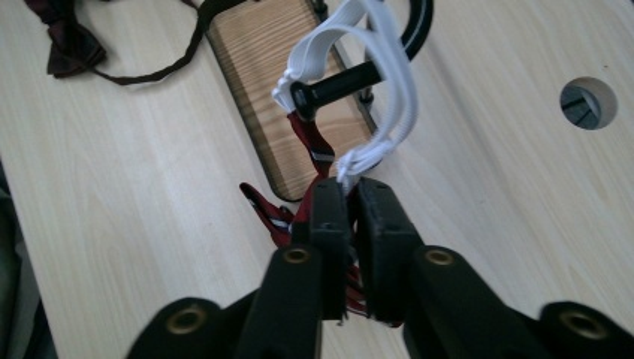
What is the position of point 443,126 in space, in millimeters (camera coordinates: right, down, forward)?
(114, -48, 293)

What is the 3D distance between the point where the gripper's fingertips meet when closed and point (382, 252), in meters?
0.040

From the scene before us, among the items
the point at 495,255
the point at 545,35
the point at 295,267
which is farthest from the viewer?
the point at 545,35

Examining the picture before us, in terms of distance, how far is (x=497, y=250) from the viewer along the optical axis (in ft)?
0.906

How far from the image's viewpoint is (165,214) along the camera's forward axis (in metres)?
0.291

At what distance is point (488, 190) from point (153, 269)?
0.991 ft

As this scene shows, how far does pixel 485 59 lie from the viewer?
0.299 meters

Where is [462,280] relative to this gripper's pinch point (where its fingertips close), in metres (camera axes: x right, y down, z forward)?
(0.019, 0.013, -0.051)

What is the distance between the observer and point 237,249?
285 mm

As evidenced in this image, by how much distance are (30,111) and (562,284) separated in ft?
1.662

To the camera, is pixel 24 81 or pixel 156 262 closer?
pixel 156 262

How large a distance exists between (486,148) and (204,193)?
0.256 m

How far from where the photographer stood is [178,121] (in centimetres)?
30.2

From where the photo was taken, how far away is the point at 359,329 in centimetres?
27.2

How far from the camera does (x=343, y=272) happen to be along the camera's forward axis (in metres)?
0.075

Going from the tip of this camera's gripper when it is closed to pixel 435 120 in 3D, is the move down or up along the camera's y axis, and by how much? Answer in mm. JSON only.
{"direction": "up", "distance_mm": 60}

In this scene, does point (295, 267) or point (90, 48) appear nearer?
point (295, 267)

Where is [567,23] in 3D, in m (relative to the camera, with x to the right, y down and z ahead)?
(0.234, -0.145, 0.301)

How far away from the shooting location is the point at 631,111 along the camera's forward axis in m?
0.287

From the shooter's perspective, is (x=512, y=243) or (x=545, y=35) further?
(x=545, y=35)

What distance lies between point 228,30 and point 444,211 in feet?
0.852

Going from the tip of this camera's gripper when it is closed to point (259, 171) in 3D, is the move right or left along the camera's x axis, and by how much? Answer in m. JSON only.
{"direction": "left", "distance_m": 0.060}

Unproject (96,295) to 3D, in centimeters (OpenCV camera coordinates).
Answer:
(-19.4, 10.2, 28.4)

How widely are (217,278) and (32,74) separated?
0.272 m

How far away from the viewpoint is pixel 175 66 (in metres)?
0.304

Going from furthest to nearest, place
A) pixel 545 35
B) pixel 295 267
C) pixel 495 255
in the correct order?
pixel 545 35 → pixel 495 255 → pixel 295 267

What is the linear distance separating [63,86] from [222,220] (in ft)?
0.678
